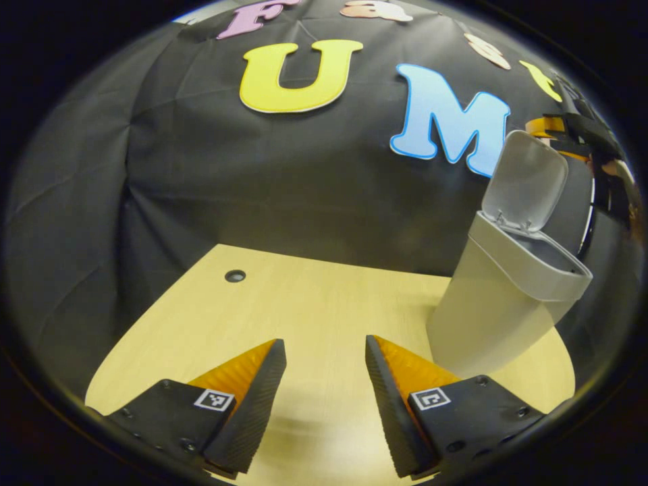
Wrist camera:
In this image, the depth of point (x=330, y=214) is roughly 22.5 in.
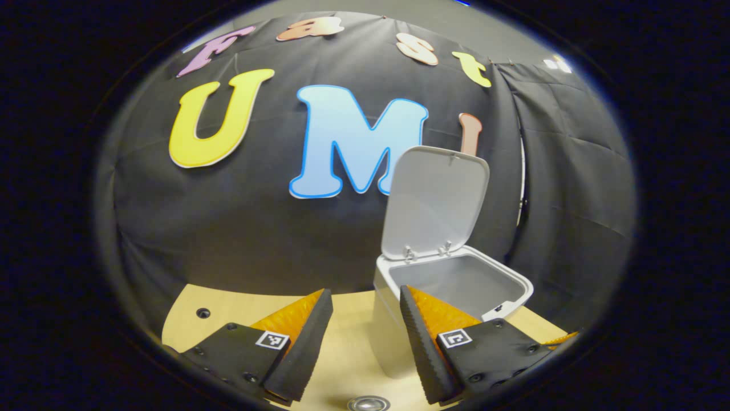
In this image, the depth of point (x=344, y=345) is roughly 13.1 in.
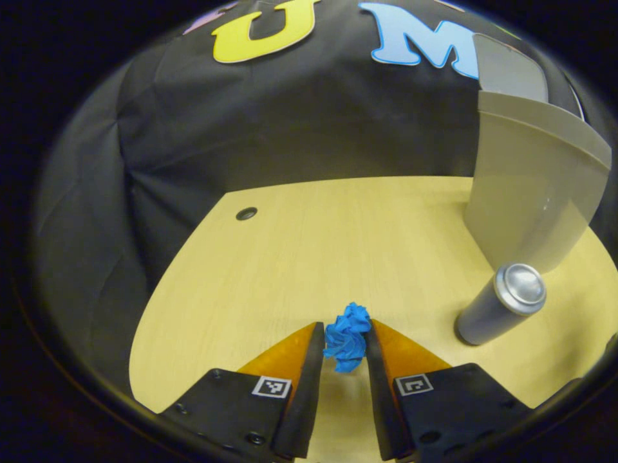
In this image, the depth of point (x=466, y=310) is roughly 6.8 in.
